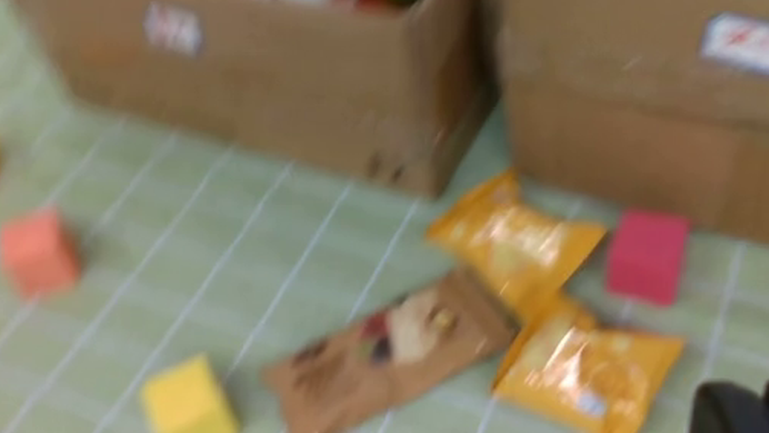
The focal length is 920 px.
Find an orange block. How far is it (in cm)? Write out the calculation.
Location: (38, 251)
Endpoints: (26, 217), (51, 292)
Span in the image = sqrt((51 - 26)**2 + (292 - 217)**2) = 79 px
Actual span ~ 4.9 cm
Distance = focal length * actual span / span in the image = 920 * 4.9 / 79 = 57.1 cm
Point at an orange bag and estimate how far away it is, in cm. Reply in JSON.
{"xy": [520, 250], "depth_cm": 54.0}
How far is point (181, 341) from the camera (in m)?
0.55
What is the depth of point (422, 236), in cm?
58.3
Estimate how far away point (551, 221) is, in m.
0.55
